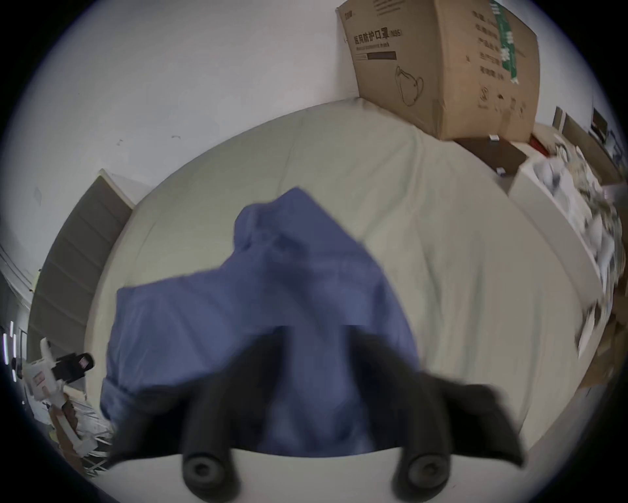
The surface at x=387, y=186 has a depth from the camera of 27.6 centimetres.
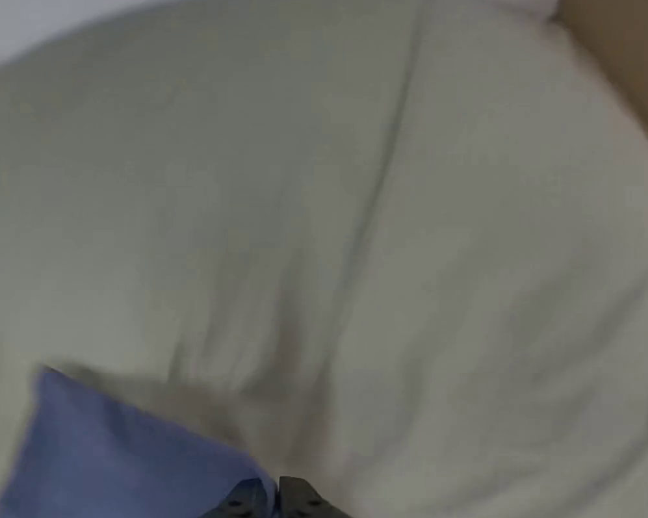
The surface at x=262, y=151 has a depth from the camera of 28.5 centimetres.
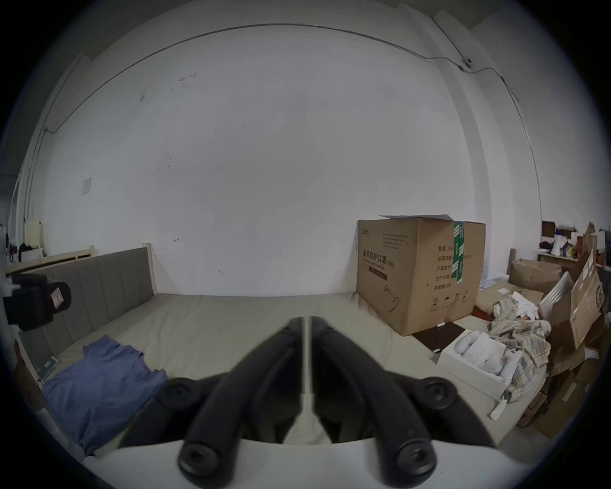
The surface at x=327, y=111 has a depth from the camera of 107.3 centimetres.
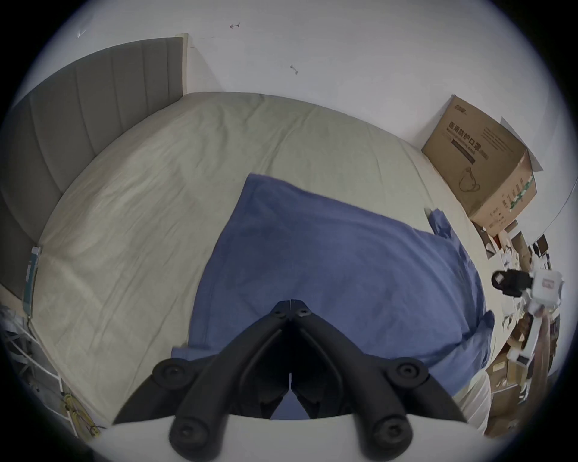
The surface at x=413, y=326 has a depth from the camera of 19.0 centimetres.
